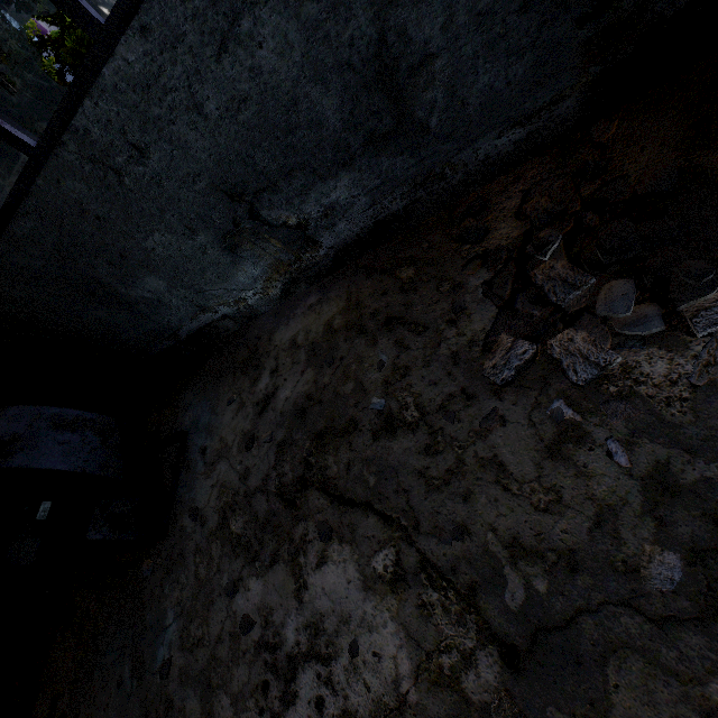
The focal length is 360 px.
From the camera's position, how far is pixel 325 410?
3.57 meters

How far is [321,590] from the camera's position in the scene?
2.82m

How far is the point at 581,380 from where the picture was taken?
2.22 meters

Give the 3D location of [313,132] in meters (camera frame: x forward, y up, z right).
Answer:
(2.99, 1.88, -0.38)

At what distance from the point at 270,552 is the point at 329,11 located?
4187 mm

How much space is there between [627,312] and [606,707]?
6.67ft

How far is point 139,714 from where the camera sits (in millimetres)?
3484

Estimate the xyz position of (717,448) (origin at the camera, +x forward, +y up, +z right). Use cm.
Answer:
(180, -45, 180)

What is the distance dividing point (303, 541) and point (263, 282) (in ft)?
9.82

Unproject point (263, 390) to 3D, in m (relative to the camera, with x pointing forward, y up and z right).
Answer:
(4.35, -0.39, -1.16)

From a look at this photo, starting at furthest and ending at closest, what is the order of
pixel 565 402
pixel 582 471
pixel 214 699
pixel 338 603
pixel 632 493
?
pixel 214 699 > pixel 338 603 > pixel 565 402 > pixel 582 471 > pixel 632 493

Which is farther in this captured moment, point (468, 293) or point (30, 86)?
point (30, 86)

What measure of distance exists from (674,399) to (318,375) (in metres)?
2.87

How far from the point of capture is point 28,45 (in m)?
22.7

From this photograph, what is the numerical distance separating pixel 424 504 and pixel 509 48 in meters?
3.30

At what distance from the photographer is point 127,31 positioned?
2396mm

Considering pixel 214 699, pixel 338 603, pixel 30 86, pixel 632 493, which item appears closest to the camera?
pixel 632 493

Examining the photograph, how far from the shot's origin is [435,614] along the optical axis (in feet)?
7.45

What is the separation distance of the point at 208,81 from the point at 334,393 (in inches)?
107

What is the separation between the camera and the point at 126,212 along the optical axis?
141 inches

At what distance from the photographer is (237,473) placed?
4.02 metres

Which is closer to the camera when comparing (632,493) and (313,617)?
(632,493)

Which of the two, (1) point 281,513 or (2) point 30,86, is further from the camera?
(2) point 30,86
